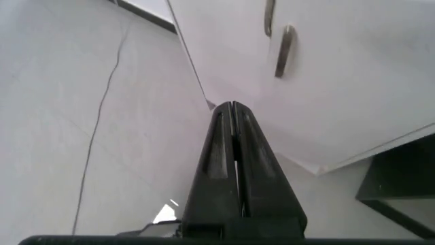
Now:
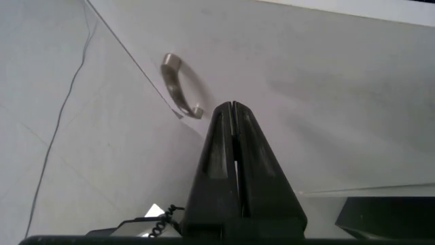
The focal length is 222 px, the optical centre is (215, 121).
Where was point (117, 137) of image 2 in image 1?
[153, 128]
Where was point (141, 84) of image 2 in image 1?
[172, 81]
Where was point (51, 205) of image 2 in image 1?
[96, 189]
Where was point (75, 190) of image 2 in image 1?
[118, 175]
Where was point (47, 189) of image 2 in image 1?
[92, 175]
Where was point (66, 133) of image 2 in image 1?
[106, 126]
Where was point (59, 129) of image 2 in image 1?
[99, 122]
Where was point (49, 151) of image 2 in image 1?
[92, 142]
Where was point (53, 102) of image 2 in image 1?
[92, 98]
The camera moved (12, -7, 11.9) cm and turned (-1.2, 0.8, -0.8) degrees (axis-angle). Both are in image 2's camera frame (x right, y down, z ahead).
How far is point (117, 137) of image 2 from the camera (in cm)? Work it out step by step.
Same point in image 1: (153, 128)
Lens distortion: small
Corrected for the turn = (153, 128) rotated by (1.2, -0.8, 0.8) degrees = (150, 122)
Shift in x = 150 - 117 = 33 px
Pixels from centre = 150 - 215 = -65 px
Depth = (focal length × move right - pixels from centre × move ahead) / shift = (222 × 12 - (-65) × 11.9) / 33 = (2664 - (-773.5)) / 33 = 3437.5 / 33 = 104.2 cm
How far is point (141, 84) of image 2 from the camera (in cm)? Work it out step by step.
Same point in image 1: (172, 81)
Lens distortion: small
Corrected for the turn = (172, 81) rotated by (1.2, -0.8, 0.8) degrees = (169, 75)
Shift in x = 169 - 141 = 28 px
Pixels from centre = 169 - 215 = -46 px
Depth = (focal length × move right - pixels from centre × move ahead) / shift = (222 × 12 - (-46) × 11.9) / 28 = (2664 - (-547.4)) / 28 = 3211.4 / 28 = 114.7 cm
